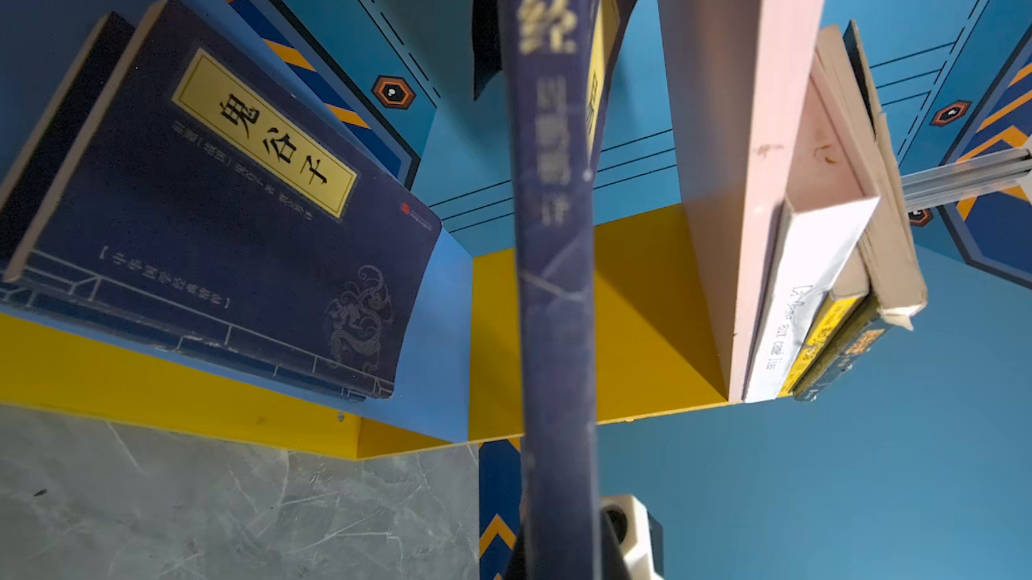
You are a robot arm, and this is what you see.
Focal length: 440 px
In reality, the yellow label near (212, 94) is 2.7cm wide.
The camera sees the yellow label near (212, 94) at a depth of 20.4cm.
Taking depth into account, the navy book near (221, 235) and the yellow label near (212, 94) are 6.2cm apart.
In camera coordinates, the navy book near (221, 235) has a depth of 20.2cm.
